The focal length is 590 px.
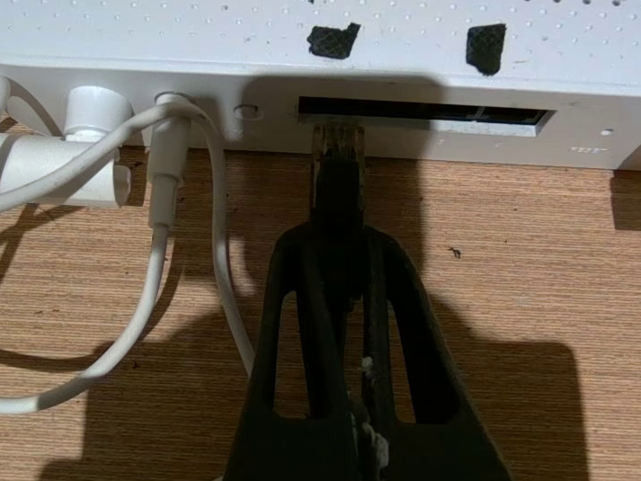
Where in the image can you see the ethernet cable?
(339, 142)

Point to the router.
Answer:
(377, 18)

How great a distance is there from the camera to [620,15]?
0.129 metres

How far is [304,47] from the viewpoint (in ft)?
0.403

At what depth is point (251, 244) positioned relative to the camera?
147mm

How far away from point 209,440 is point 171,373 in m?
0.018

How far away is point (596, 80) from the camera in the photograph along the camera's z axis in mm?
124

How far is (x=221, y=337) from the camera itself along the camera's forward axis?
138mm

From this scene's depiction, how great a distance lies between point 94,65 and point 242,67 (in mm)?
31

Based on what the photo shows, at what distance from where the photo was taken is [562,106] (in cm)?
13.0

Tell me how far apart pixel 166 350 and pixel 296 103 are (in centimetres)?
6.5

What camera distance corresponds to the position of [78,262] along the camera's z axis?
14.2cm

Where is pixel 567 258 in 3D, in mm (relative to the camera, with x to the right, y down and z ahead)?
(62, 5, 151)

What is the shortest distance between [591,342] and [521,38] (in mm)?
73

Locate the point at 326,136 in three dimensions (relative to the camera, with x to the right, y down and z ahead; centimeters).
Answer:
(0.1, -2.3, 13.1)

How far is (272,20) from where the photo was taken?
0.407ft
